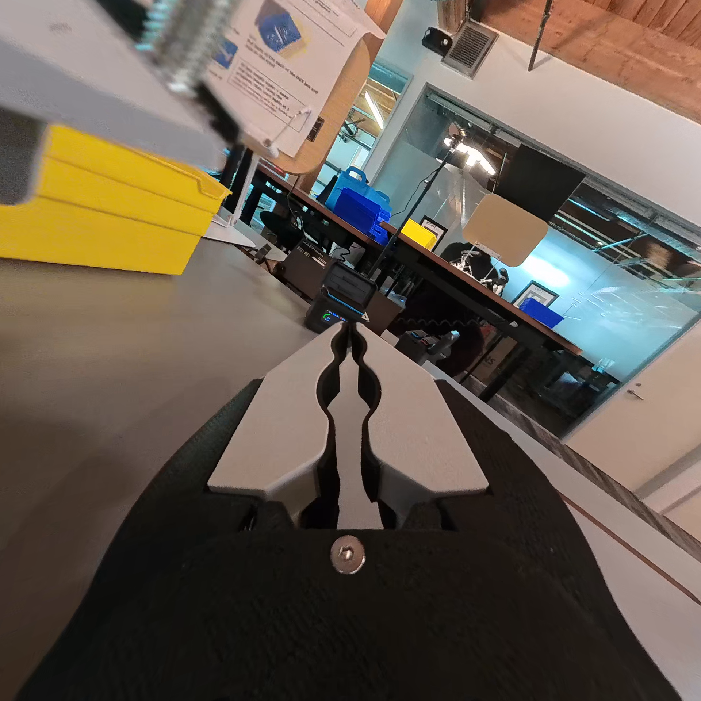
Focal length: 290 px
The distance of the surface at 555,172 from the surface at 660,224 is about 2.85 meters.
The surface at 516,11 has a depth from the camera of 2.88 meters.
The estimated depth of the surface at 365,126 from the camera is 3.86 meters.
